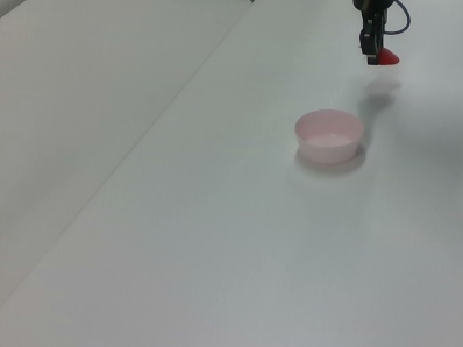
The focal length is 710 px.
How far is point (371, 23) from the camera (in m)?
1.282
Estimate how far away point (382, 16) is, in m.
1.295
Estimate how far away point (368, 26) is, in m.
1.282
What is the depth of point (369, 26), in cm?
128.1
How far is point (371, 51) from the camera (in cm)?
131.3
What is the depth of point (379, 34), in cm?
131.0
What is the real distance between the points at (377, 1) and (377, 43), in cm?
9.4
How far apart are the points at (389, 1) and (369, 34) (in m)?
0.066
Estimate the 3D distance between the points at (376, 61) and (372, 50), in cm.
5.5
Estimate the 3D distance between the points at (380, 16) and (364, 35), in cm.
5.4
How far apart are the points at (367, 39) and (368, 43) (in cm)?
1.5
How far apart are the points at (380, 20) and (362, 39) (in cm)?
5.4
